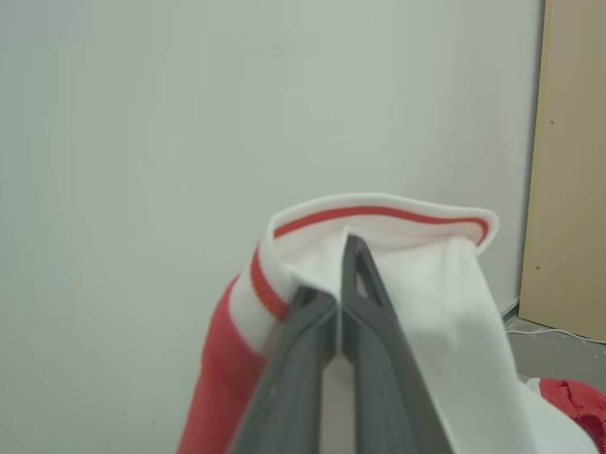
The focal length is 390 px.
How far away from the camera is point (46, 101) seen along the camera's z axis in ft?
1.337

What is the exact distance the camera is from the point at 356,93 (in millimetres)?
683

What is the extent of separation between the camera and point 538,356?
1103 mm

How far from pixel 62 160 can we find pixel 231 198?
0.677 feet

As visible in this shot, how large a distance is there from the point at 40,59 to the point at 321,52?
1.261ft

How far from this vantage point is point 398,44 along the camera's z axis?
73.9 centimetres

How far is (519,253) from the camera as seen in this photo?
126.1 cm

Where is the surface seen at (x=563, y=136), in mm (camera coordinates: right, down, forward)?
(776, -269, 1091)

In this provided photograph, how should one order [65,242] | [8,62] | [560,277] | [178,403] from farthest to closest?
1. [560,277]
2. [178,403]
3. [65,242]
4. [8,62]

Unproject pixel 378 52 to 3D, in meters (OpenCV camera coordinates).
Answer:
(0.140, -0.327, 0.706)

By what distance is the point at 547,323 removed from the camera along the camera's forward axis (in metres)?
1.235

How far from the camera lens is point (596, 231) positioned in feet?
3.540

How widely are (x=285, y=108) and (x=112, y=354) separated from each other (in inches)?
15.85

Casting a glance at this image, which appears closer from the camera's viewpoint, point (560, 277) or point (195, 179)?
point (195, 179)

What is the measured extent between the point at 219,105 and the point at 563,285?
1.190m

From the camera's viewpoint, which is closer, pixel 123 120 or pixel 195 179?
pixel 123 120

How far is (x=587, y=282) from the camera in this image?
112.5 centimetres

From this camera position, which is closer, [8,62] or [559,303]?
[8,62]

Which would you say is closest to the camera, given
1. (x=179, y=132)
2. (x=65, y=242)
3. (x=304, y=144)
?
(x=65, y=242)

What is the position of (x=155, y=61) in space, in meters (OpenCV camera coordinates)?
(-0.175, -0.198, 0.466)

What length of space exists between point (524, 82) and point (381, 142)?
707 mm

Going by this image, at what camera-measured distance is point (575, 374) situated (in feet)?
3.330

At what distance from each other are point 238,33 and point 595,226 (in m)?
1.130
